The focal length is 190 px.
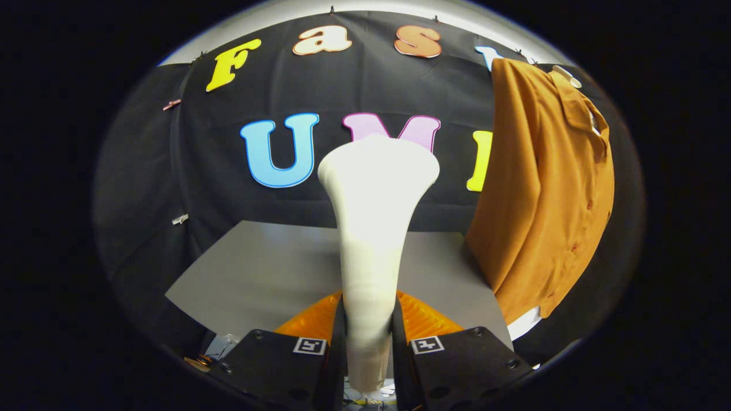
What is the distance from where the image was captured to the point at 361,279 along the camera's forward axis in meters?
0.108

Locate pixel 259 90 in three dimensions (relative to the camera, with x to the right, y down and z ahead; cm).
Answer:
(-41.9, -52.7, 52.7)

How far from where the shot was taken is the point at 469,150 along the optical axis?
69.3 centimetres

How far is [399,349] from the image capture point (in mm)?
61

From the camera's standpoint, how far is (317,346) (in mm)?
58

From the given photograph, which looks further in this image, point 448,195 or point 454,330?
point 448,195

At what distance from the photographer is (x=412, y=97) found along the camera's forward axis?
0.592 meters

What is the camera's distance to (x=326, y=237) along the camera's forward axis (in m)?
0.362

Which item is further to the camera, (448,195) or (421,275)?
(448,195)

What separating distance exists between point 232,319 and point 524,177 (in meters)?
0.428

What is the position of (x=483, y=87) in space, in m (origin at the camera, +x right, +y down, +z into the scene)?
(0.516, -0.611, 0.556)

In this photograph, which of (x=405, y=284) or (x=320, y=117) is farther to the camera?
(x=320, y=117)

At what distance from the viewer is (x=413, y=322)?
85mm

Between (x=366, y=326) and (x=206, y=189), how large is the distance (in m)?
0.979

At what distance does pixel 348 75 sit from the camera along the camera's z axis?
54.3 cm

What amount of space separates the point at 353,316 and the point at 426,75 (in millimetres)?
842

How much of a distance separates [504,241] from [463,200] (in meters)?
0.659

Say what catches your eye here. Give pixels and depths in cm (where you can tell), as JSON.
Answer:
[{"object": "orange-brown shirt", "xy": [545, 193]}, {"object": "flat grey table", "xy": [266, 274], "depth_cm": 26.2}, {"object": "white garment steamer", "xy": [374, 228], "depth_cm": 11.3}, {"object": "black cloth wall", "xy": [365, 88], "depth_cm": 57.4}, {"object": "small square black-and-white marker", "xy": [310, 346], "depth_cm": 5.7}]
